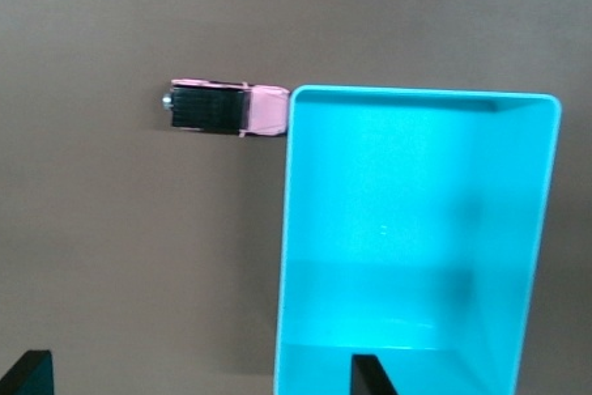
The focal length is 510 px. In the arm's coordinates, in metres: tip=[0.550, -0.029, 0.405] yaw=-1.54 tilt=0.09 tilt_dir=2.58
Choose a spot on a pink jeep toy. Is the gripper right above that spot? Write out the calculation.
Pink jeep toy: at (224, 109)
Spot straight below the gripper: (244, 162)
Error right in the picture ≈ -0.018 m
Error up in the picture ≈ 0.062 m
Picture right, in the arm's axes = (cos(yaw), sin(yaw)) = (cos(-1.54), sin(-1.54)) = (0.031, -1.000)
Picture up, in the arm's axes = (-sin(yaw), cos(yaw)) = (1.000, 0.031)
Move = error right × picture right + error up × picture up = -0.018 × (0.031, -1.000) + 0.062 × (1.000, 0.031) = (0.061, 0.020) m
Target = tip + move = (0.550, -0.029) + (0.061, 0.020) = (0.611, -0.009) m
Length of the move = √(0.061² + 0.020²) = 0.064 m
Lined up (within 0.02 m)? 0.064 ≥ 0.02, so no
